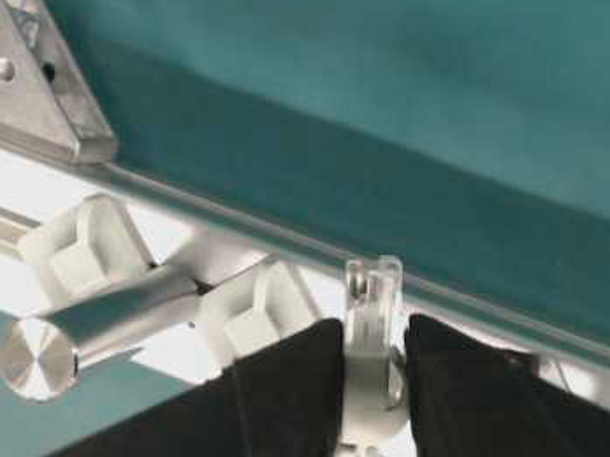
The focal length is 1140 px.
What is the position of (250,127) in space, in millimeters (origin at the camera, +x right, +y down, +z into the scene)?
(-11, -20, 231)

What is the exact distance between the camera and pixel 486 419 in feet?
0.332

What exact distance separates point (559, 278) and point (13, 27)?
0.112 m

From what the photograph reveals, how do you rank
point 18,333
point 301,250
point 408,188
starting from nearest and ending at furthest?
1. point 18,333
2. point 301,250
3. point 408,188

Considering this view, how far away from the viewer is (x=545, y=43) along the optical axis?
0.216 m

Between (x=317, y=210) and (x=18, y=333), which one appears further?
(x=317, y=210)

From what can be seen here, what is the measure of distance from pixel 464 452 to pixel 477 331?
100mm

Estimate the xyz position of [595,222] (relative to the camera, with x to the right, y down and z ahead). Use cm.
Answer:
(5.5, -0.1, 21.6)

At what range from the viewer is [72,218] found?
0.206 m

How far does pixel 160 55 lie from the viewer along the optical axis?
234mm

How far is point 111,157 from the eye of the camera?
0.758ft

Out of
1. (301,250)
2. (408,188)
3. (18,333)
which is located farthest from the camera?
(408,188)

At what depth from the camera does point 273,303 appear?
0.196m

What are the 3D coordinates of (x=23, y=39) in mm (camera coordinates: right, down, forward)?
(-51, -34, 214)

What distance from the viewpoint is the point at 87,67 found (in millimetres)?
238

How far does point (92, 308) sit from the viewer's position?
0.167 metres

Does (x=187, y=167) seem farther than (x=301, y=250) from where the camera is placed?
Yes

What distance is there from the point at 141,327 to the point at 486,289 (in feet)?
0.245

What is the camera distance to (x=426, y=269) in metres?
0.225

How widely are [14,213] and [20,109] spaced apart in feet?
0.062

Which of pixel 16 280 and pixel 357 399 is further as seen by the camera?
pixel 16 280
